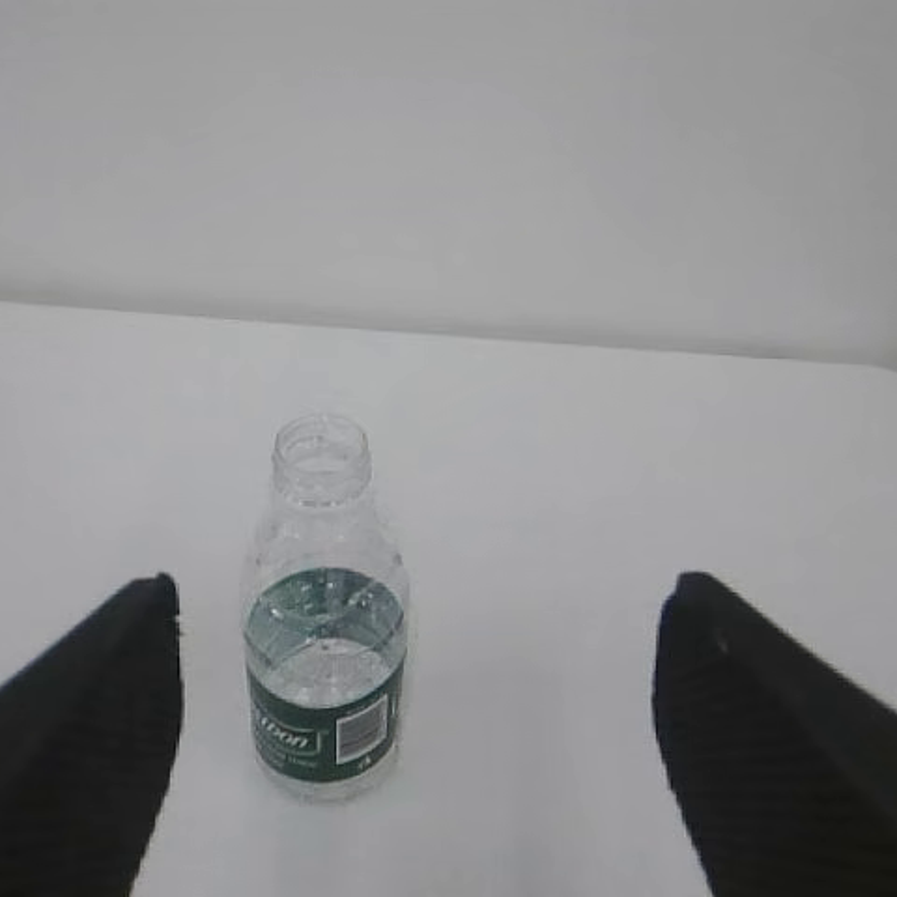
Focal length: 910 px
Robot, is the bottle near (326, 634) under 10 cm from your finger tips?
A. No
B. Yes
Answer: A
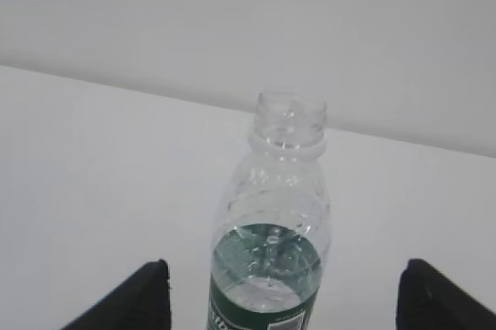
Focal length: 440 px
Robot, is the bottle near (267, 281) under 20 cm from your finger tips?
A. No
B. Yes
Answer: B
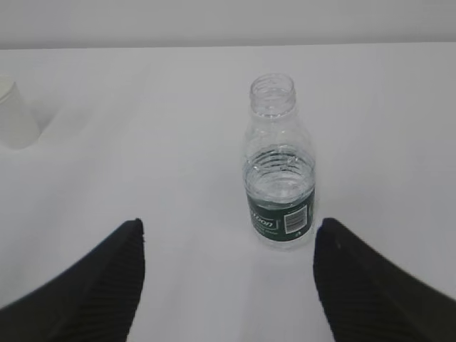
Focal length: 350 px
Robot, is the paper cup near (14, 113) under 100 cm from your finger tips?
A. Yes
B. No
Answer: A
